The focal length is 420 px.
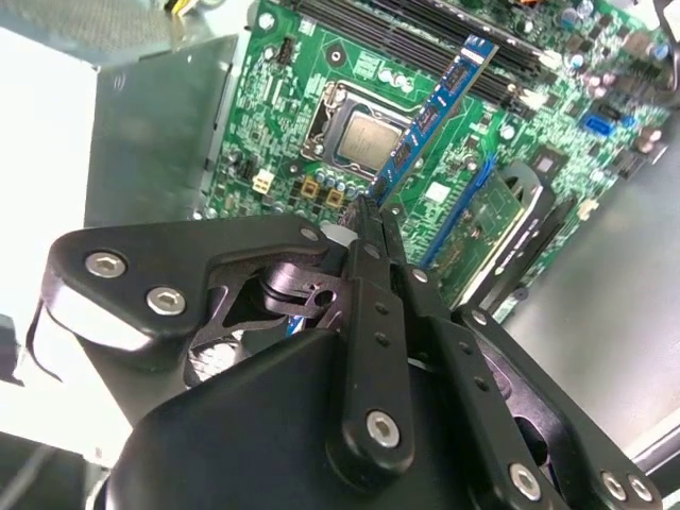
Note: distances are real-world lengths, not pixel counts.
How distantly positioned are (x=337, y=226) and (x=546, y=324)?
211mm

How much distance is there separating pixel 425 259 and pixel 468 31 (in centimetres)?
14.6

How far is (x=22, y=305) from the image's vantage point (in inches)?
6.66

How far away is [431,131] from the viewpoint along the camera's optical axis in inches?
6.80

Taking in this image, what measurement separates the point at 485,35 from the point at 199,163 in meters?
0.187

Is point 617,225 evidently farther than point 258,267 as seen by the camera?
Yes

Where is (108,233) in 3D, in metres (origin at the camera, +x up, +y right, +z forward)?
(0.004, -0.045, 0.081)

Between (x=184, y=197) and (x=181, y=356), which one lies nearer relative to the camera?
(x=181, y=356)

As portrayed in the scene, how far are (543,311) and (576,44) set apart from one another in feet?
0.559

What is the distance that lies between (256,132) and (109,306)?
22.0 cm

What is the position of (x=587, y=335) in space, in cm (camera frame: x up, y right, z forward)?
(-5.0, 14.7, 24.7)

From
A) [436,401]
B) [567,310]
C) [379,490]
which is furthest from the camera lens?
[567,310]

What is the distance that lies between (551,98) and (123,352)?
0.261m

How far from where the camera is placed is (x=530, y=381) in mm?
104

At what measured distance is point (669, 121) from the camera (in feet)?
0.775

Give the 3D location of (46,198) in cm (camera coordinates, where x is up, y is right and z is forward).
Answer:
(1.8, -10.1, 14.3)

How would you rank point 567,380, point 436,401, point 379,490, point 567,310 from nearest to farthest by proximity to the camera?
point 379,490 → point 436,401 → point 567,380 → point 567,310

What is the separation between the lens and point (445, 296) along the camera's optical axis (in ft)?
0.830

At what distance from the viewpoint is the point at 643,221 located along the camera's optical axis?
0.784 feet

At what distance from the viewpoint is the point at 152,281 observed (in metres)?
0.076

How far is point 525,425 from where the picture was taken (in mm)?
103

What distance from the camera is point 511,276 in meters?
0.302

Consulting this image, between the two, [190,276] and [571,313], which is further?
[571,313]
